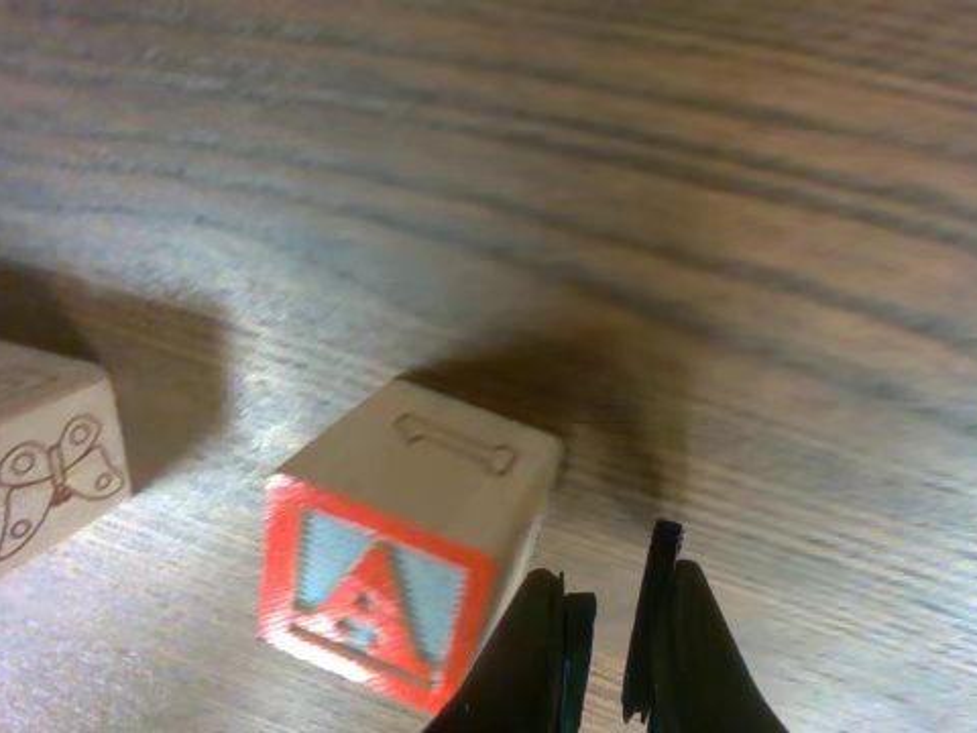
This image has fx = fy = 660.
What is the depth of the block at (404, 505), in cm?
9.1
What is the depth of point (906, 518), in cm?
9.4
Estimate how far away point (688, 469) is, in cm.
10.0
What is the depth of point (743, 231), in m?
0.085
